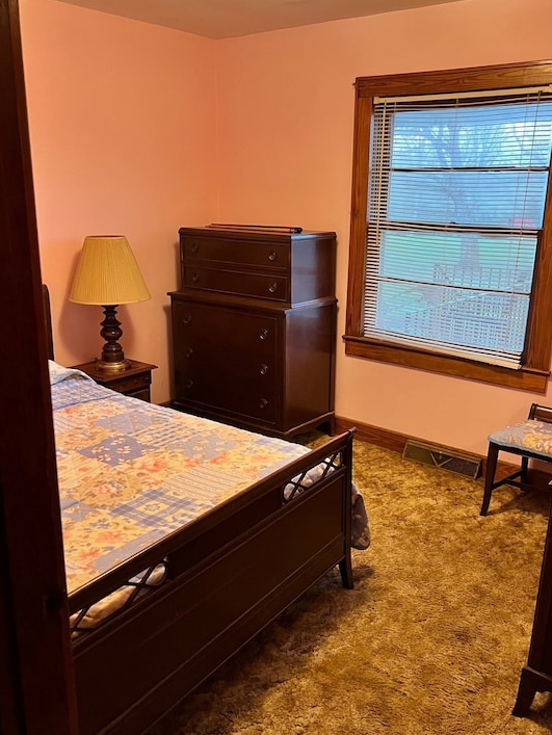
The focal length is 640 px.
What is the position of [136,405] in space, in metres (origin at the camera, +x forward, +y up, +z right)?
(3.05, -0.18, -0.66)

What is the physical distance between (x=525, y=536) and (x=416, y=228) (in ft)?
5.92

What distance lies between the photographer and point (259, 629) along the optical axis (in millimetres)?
2104

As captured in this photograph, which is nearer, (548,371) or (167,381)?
(548,371)

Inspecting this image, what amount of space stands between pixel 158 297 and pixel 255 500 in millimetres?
2665

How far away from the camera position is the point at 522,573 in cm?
272

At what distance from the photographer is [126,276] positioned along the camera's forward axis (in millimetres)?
3678

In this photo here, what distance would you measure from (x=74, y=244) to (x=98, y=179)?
43 cm

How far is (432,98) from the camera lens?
349 centimetres

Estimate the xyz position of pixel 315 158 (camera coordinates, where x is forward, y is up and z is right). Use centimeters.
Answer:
(404, 131, 25)

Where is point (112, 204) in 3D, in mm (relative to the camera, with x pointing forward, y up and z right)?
(4019, 1012, -1012)

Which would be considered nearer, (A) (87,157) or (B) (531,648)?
(B) (531,648)

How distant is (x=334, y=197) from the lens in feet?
13.2

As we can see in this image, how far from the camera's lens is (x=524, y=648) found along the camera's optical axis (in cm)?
228

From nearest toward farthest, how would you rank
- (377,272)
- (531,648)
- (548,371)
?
(531,648) < (548,371) < (377,272)

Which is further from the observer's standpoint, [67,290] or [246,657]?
[67,290]

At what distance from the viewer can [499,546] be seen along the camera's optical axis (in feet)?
9.58

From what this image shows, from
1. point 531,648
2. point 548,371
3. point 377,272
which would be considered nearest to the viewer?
point 531,648

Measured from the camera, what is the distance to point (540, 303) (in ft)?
10.8

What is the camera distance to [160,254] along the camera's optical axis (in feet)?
14.3

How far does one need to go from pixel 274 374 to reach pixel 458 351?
3.55ft

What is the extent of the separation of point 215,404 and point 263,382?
47 centimetres

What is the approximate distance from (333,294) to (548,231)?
4.50 ft
